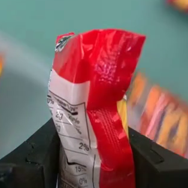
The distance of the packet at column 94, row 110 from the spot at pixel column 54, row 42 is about 7 inches.
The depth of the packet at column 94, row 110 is 3 inches.
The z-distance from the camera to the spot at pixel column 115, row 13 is 11 inches.
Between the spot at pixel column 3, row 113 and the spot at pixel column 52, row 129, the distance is 6 inches.
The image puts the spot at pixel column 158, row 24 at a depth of 13 inches.
